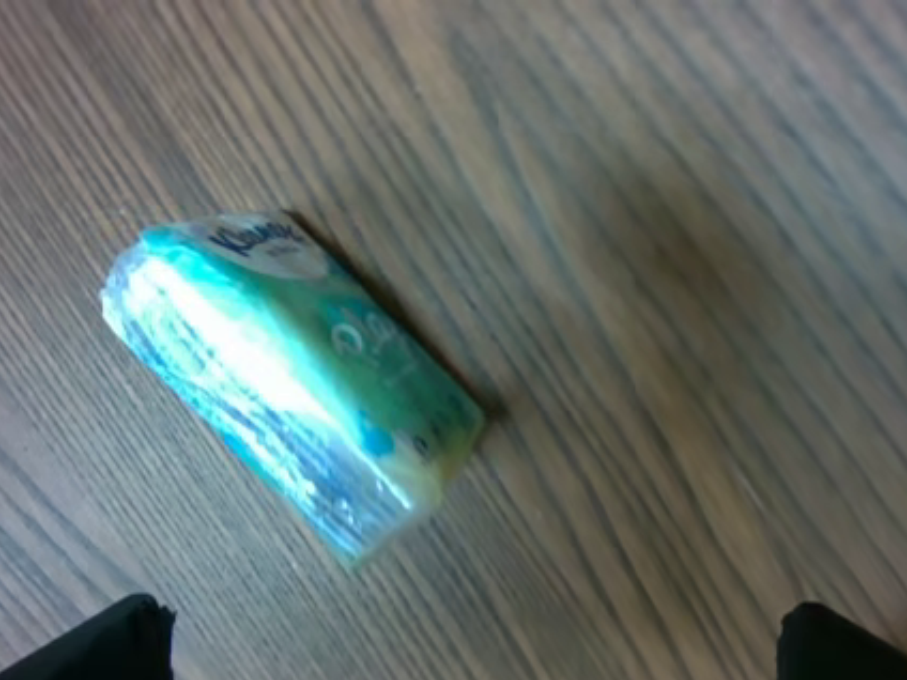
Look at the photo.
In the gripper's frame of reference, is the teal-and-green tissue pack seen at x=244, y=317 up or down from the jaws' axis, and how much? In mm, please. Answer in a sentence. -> You'd move 27 mm up.
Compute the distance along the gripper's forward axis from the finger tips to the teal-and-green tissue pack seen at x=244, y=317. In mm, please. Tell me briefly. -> Approximately 55 mm.
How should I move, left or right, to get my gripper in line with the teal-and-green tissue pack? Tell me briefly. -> From what I can see, left.
